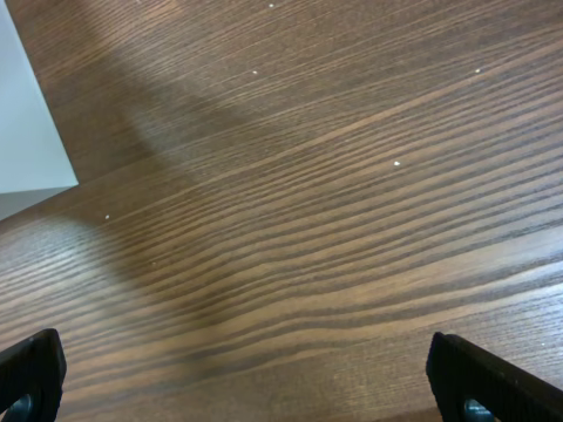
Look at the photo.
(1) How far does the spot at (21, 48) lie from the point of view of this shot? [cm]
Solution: 28.5
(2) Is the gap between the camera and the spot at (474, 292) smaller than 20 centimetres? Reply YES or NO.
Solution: NO.
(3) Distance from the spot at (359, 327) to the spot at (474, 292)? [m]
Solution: 0.080
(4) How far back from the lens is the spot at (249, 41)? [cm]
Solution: 26.2
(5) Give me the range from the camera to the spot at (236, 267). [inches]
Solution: 11.3
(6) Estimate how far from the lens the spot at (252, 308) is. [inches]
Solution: 11.4
